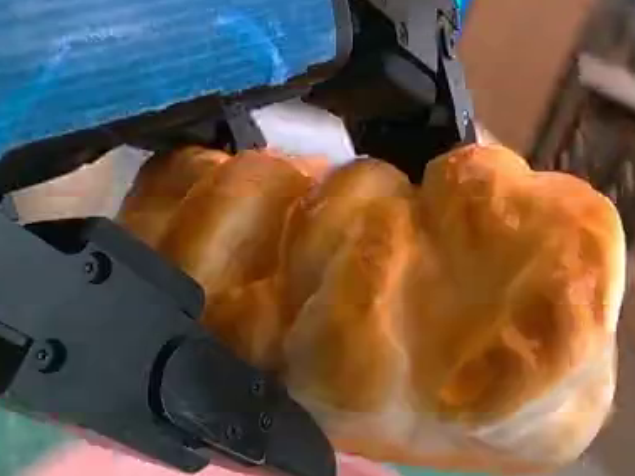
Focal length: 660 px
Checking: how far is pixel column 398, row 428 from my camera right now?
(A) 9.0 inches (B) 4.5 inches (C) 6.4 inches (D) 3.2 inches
(B) 4.5 inches
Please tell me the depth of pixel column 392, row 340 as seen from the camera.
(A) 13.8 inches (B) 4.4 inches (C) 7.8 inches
(B) 4.4 inches
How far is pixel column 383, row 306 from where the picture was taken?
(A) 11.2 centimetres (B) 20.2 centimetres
(A) 11.2 centimetres
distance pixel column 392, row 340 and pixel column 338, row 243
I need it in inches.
0.8 inches
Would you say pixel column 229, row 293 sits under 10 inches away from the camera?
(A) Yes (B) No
(A) Yes
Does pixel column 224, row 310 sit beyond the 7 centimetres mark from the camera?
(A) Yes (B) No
(A) Yes
